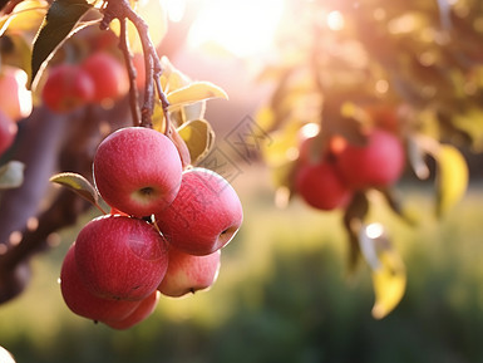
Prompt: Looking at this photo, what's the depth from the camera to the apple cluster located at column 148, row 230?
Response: 0.869 m

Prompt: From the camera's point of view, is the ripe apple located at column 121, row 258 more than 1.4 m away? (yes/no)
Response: no

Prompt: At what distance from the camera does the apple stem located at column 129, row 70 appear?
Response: 0.873 m

